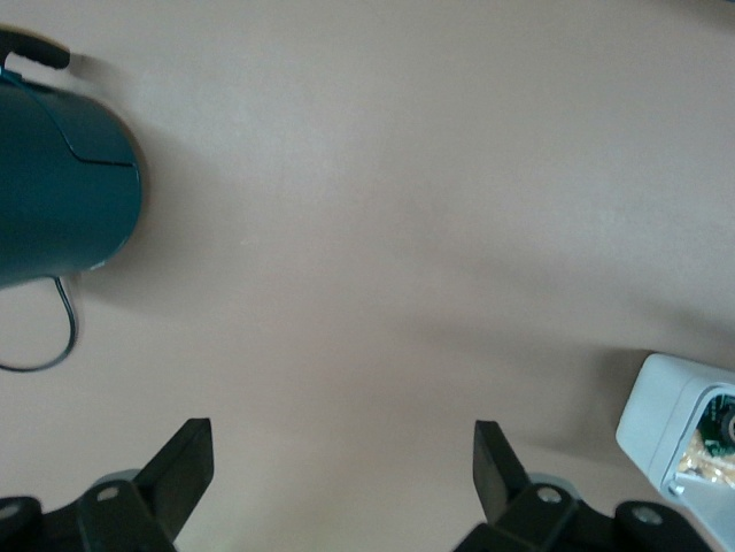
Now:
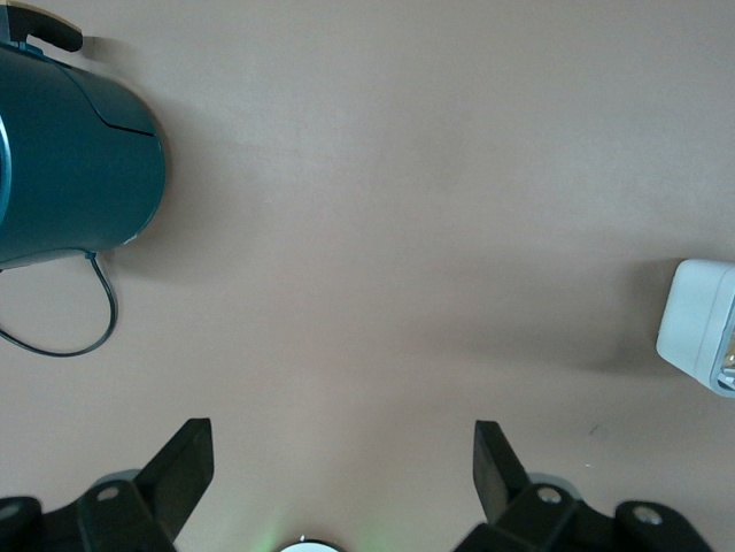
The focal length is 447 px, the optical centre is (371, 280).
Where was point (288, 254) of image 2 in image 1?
[259, 298]
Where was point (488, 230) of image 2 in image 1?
[463, 299]
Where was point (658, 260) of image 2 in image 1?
[628, 349]
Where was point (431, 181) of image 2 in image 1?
[411, 243]
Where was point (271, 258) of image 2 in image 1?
[241, 299]
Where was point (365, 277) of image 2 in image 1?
[334, 330]
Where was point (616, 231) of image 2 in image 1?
[590, 316]
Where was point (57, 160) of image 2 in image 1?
[17, 202]
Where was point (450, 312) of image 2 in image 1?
[416, 375]
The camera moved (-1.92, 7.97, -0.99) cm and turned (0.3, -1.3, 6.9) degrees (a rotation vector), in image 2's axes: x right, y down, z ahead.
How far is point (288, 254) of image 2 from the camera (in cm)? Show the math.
Match in image 1: (259, 298)
Lens distortion: small
Without the rotation = (259, 298) rotated by (-0.3, 1.3, -6.9) degrees = (273, 313)
Shift in y = 313 − 254 = 59 px
Pixels from centre = 313 − 280 = 33 px
Depth = (focal length × move down − pixels from centre × move ahead) / shift = (447 × 7.97 − 33 × (-0.99)) / 59 = (3562.59 − (-32.67)) / 59 = 3595.26 / 59 = 60.9 cm
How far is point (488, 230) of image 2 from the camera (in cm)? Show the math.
Match in image 1: (463, 299)
Lens distortion: small
Without the rotation = (463, 299) rotated by (-0.3, 1.3, -6.9) degrees = (475, 290)
Shift in y = 290 − 230 = 60 px
Pixels from centre = 290 − 280 = 10 px
Depth = (focal length × move down − pixels from centre × move ahead) / shift = (447 × 7.97 − 10 × (-0.99)) / 60 = (3562.59 − (-9.9)) / 60 = 3572.49 / 60 = 59.5 cm
